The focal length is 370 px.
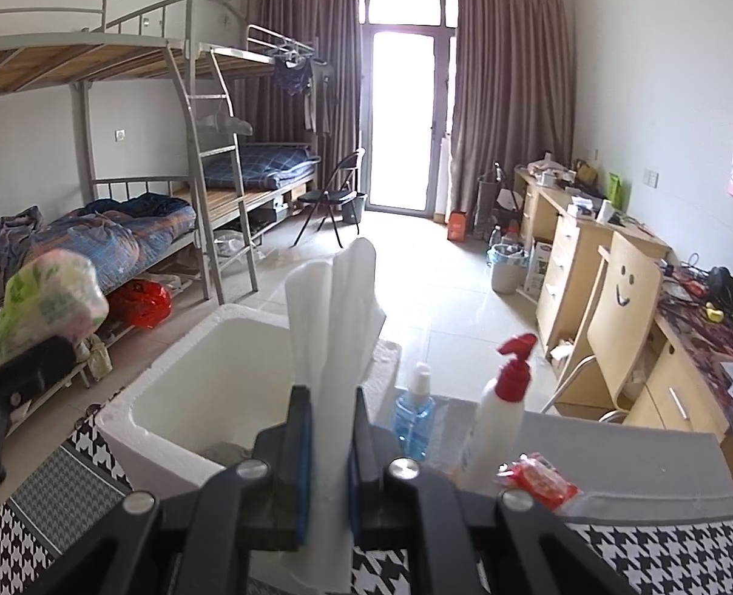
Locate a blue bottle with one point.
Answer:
[414, 411]

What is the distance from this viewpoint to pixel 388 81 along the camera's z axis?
3.19 metres

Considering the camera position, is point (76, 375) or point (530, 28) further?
point (530, 28)

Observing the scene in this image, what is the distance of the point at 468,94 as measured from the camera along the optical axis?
295.7cm

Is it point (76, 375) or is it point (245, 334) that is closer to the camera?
point (245, 334)

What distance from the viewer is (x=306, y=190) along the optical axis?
342.2 cm

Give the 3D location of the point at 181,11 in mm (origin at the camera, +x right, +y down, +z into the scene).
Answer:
(-1448, -2406, 2113)

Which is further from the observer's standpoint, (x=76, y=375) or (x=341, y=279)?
(x=76, y=375)

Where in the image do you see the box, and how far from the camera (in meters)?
(180, 405), 0.256 meters

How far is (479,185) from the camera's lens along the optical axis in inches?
113.28

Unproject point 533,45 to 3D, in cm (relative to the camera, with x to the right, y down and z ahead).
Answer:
(159.6, -227.7, 257.7)

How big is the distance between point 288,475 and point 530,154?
3630 mm

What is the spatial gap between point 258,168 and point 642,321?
2.90 meters

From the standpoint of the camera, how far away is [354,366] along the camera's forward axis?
0.11m

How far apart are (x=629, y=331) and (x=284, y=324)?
98.7cm

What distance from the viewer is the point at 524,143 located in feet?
9.92

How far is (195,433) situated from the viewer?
27.7 cm

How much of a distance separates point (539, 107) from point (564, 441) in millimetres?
3404

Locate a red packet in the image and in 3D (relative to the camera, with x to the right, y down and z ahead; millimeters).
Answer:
(538, 481), at (181, 185, 318)

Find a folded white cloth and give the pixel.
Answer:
(335, 344)

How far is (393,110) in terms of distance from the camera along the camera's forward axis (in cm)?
331.5

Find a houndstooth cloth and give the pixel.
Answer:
(659, 563)
